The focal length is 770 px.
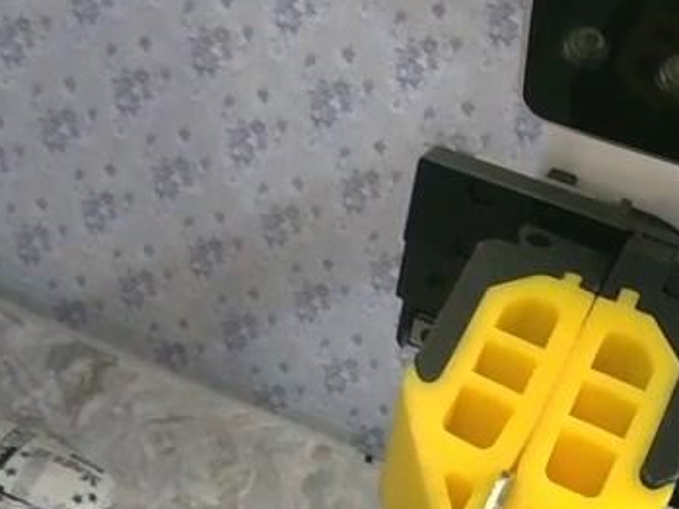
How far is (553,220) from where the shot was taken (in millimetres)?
168

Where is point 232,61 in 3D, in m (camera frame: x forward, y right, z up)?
(0.707, -0.096, 0.174)

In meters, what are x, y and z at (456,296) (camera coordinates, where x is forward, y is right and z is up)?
(0.151, 0.023, -0.008)

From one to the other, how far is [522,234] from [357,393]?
669mm

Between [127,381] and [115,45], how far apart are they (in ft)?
1.017

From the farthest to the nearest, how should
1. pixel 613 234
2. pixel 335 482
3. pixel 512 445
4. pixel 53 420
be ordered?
1. pixel 335 482
2. pixel 53 420
3. pixel 613 234
4. pixel 512 445

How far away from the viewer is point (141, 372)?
73.7 centimetres

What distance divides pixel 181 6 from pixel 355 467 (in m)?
0.455

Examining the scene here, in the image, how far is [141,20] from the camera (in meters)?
0.707

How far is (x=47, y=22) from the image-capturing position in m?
0.720

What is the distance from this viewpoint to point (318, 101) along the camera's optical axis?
0.709 meters

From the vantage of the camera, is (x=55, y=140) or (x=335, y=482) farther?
(x=55, y=140)

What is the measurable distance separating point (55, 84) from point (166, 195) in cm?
14.3

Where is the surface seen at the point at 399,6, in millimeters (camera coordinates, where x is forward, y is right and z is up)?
(668, 52, 212)

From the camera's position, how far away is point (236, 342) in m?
0.814

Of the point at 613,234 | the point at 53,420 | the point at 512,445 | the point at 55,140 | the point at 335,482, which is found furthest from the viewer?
the point at 55,140

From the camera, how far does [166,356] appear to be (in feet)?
2.734

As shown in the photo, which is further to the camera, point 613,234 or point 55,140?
point 55,140

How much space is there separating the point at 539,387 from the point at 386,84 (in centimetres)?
58.4

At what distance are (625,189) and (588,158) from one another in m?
0.011

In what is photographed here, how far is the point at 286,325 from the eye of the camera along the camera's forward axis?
797 mm

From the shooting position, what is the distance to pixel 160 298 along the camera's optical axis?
0.808 m

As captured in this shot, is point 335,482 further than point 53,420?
Yes
